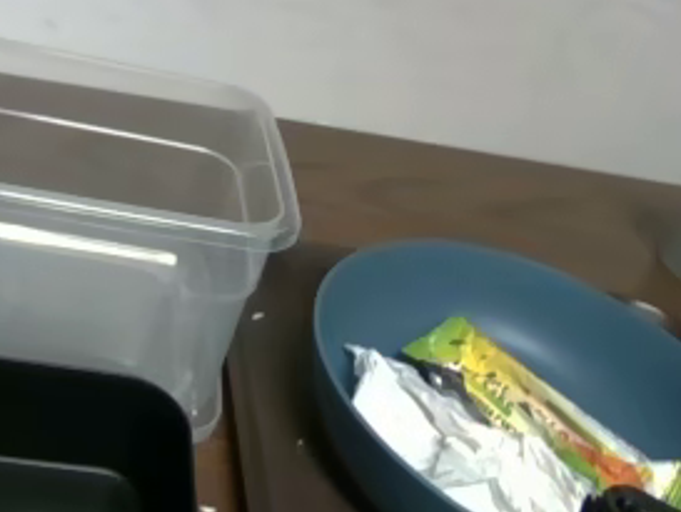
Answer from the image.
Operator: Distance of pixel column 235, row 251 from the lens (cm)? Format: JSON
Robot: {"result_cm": 28.3}
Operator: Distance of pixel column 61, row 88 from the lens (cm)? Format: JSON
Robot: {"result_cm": 36.3}
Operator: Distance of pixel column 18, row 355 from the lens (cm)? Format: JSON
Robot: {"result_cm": 29.1}
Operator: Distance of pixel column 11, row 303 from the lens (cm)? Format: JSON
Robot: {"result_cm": 27.7}
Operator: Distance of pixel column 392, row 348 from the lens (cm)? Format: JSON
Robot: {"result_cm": 40.7}
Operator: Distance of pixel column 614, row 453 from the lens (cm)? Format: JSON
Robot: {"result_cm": 37.4}
